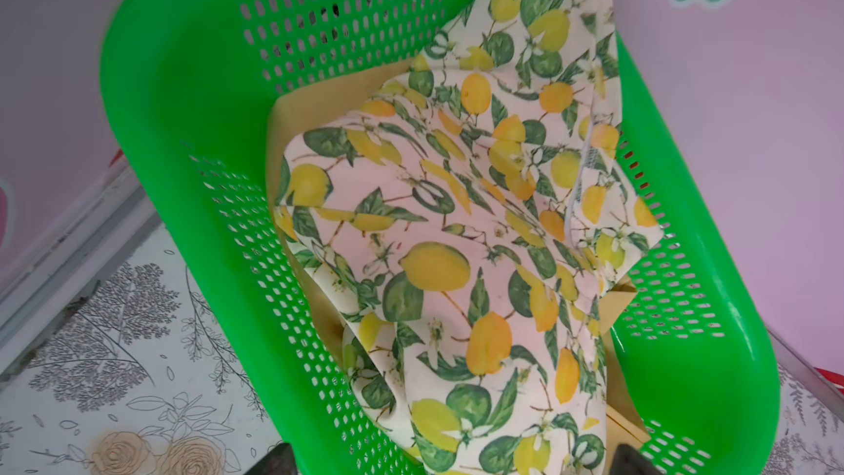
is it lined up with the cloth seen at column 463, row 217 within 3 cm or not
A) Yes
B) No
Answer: B
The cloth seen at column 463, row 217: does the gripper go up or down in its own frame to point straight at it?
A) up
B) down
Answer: A
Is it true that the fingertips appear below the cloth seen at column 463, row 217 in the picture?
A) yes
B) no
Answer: A
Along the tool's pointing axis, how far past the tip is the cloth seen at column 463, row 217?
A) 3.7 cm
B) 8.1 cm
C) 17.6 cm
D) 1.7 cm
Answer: B
